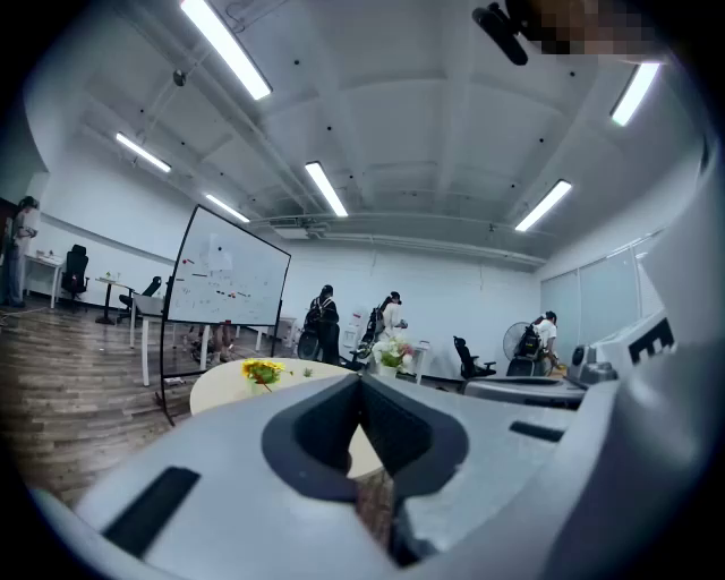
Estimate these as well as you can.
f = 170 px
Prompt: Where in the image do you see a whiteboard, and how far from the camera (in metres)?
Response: <225, 278>, 1.2 metres

